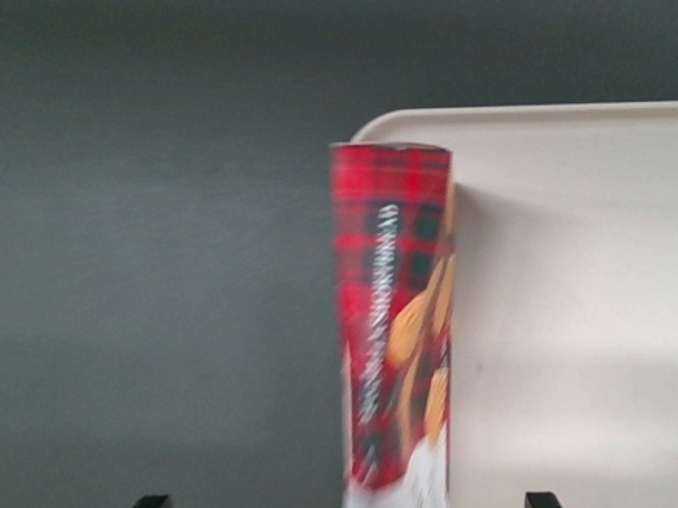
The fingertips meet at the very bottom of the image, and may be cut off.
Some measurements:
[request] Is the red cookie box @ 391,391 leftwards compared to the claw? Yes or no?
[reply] No.
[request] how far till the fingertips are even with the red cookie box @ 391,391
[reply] 47mm.
